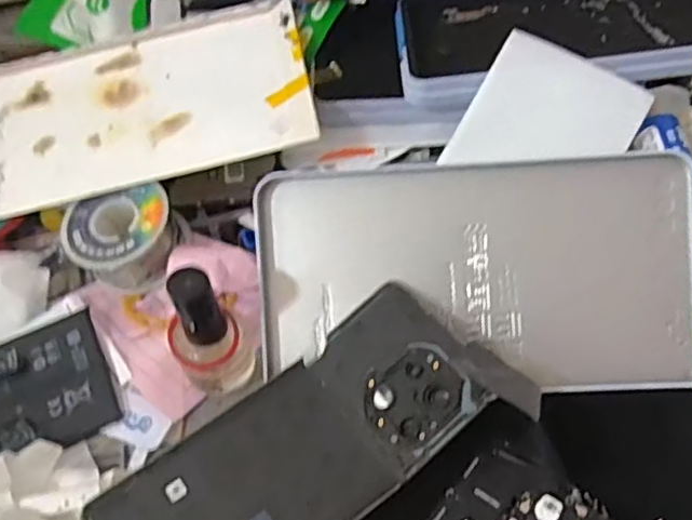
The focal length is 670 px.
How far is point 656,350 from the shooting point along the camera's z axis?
0.284 metres

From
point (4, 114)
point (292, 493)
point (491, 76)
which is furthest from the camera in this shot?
point (4, 114)

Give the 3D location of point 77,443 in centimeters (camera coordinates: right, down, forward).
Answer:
(-12.1, 8.4, 30.8)

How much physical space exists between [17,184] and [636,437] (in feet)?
1.057

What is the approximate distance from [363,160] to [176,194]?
0.104 meters

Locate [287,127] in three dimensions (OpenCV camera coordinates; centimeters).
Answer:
(-2.9, -6.7, 35.3)

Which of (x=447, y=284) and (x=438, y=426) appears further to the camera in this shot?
(x=447, y=284)

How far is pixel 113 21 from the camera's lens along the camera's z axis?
427 millimetres

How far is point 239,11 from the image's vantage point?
0.413 m

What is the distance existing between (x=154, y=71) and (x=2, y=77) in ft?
0.315

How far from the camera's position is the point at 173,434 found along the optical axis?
305mm

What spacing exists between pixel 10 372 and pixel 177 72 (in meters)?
0.181

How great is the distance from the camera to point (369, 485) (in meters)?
0.256

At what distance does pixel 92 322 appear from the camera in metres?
0.340

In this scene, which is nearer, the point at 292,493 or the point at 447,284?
the point at 292,493

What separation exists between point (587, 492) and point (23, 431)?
0.242 meters

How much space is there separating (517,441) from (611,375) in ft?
0.184

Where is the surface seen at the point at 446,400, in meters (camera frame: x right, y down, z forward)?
(0.041, 0.057, 0.266)

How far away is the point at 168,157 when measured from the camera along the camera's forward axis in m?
0.355

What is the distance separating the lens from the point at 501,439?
26.8 centimetres

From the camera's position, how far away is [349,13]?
431 mm

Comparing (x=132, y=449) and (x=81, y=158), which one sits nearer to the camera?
(x=132, y=449)

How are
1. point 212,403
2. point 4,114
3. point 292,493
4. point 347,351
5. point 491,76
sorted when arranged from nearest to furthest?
point 292,493, point 347,351, point 212,403, point 491,76, point 4,114
